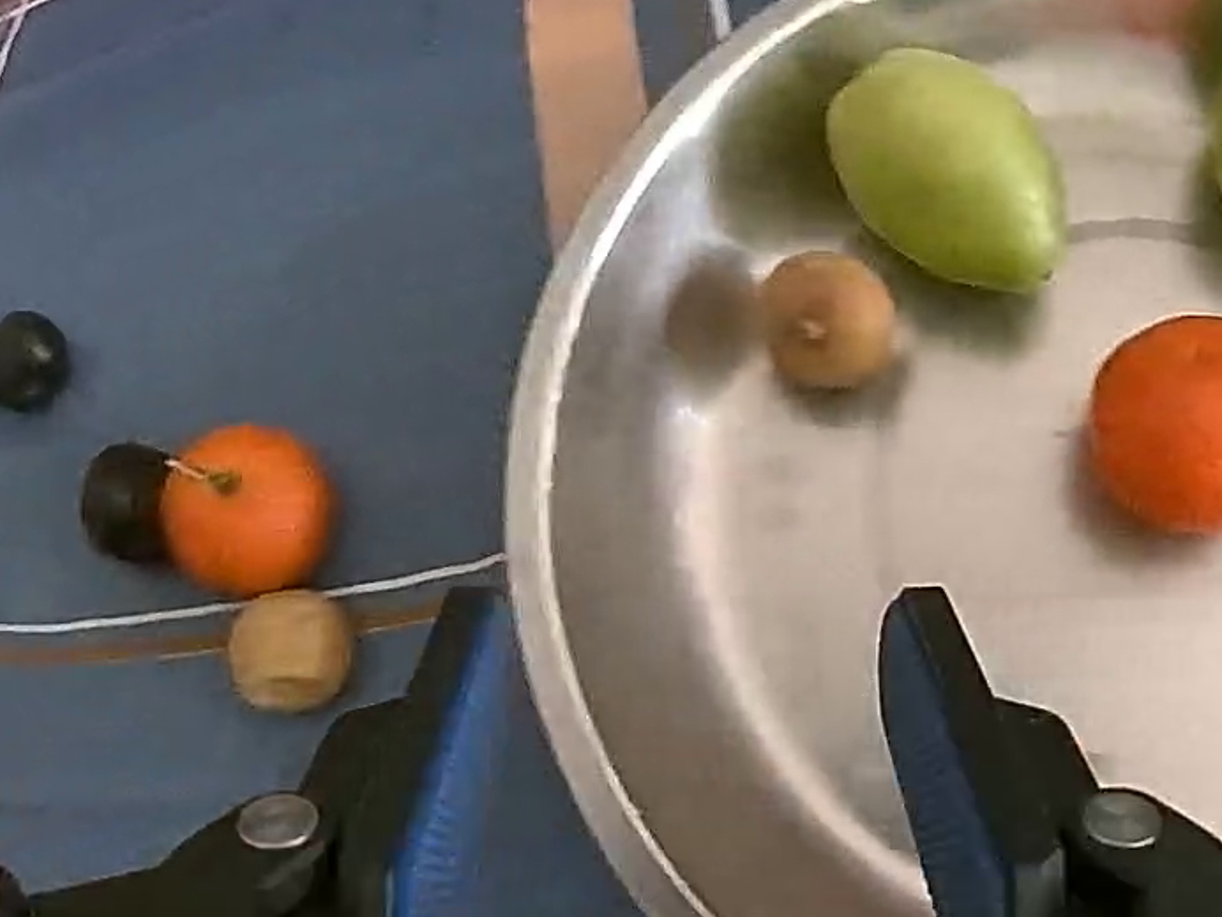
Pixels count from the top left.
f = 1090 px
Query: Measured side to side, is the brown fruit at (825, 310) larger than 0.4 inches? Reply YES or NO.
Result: YES.
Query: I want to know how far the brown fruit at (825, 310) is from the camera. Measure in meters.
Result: 0.190 meters.
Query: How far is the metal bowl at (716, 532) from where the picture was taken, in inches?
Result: 7.7 inches.
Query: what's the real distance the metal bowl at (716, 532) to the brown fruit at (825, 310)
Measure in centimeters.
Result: 4.5 centimeters.
